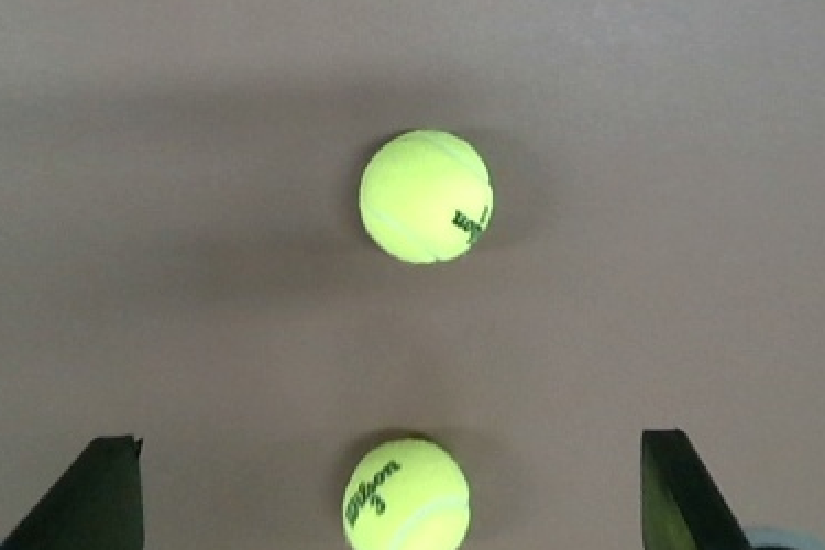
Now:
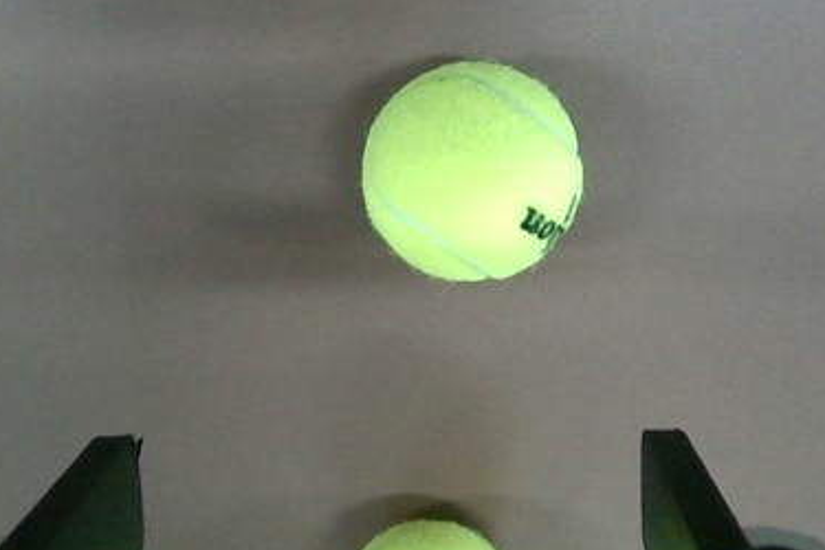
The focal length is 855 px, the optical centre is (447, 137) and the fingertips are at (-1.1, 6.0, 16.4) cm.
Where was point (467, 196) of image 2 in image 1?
[419, 204]
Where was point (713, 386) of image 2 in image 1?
[623, 343]
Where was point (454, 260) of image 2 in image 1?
[415, 247]
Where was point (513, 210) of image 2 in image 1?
[447, 212]
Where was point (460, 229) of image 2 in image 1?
[417, 226]
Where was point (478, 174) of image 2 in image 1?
[425, 192]
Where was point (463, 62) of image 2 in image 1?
[418, 130]
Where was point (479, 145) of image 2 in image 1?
[426, 175]
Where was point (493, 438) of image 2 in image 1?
[447, 384]
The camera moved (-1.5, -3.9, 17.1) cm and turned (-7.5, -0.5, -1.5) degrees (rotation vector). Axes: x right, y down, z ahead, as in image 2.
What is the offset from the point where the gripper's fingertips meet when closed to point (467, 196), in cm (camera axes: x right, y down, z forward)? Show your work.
Same point in image 1: (419, 204)
Lens distortion: small
Corrected for the turn = (419, 204) rotated by (7.5, 0.5, 1.5) degrees = (426, 91)
Shift in y = 91 - 196 = -105 px
Pixels from centre = 91 - 137 = -46 px
Depth = (focal length * move down - pixels from centre * move ahead) / shift = (855 * (-3.9) - (-46) * 17.1) / (-105) = (-3334.5 - (-786.6)) / (-105) = -2547.9 / (-105) = 24.3 cm
Right of the camera = (x - centre x) * depth / focal length = (467 - 447) * 24.3 / 855 = 0.6 cm
Down from the camera = (y - centre y) * depth / focal length = (196 - 137) * 24.3 / 855 = 1.7 cm
From the fingertips = (right, down, depth) - fingertips = (0.6, 1.7, 24.3) - (-1.1, 6.0, 16.4) = (1.7, -4.3, 7.9) cm
Would the fingertips close on that exact spot? no
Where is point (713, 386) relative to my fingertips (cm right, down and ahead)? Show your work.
Same point in image 1: (623, 343)
Lens distortion: small
Corrected for the turn = (623, 343) rotated by (7.5, 0.5, 1.5) degrees = (623, 232)
Shift in y = 232 - 386 = -154 px
Pixels from centre = 232 - 137 = 95 px
Depth = (focal length * move down - pixels from centre * move ahead) / shift = (855 * (-3.9) - 95 * 17.1) / (-154) = (-3334.5 - 1624.5) / (-154) = -4959 / (-154) = 32.2 cm
Right of the camera = (x - centre x) * depth / focal length = (713 - 447) * 32.2 / 855 = 10.0 cm
Down from the camera = (y - centre y) * depth / focal length = (386 - 137) * 32.2 / 855 = 9.4 cm
From the fingertips = (right, down, depth) - fingertips = (10.0, 9.4, 32.2) - (-1.1, 6.0, 16.4) = (11.1, 3.4, 15.8) cm
Would the fingertips close on that exact spot? no
